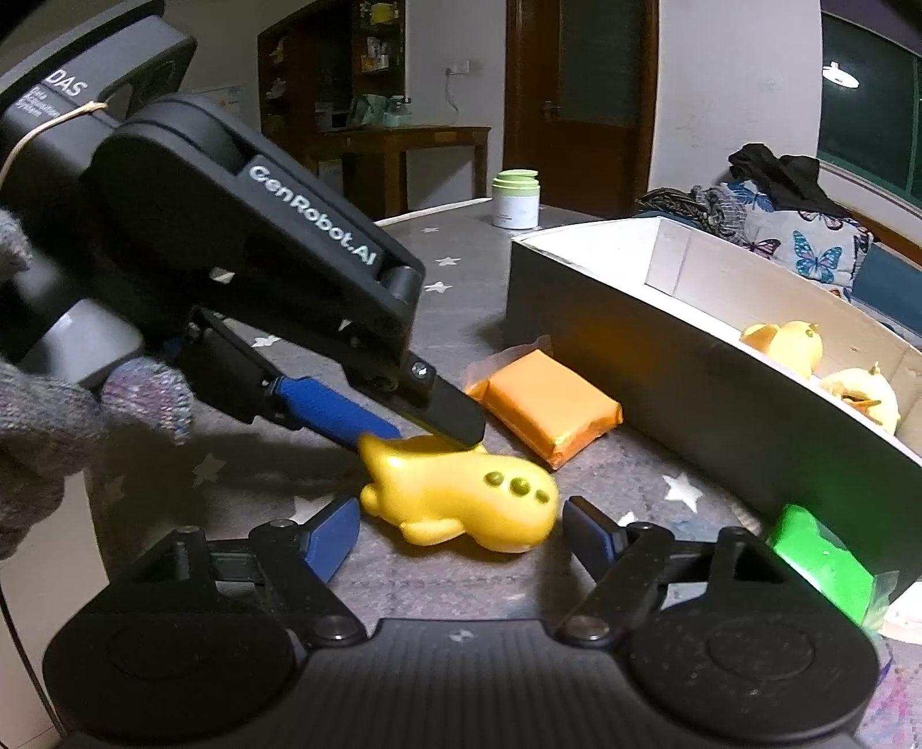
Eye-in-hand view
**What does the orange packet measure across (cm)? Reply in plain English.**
In reality, the orange packet is 5.7cm wide.

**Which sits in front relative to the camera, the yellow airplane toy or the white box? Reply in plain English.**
Measured from the camera, the closer of the yellow airplane toy and the white box is the yellow airplane toy.

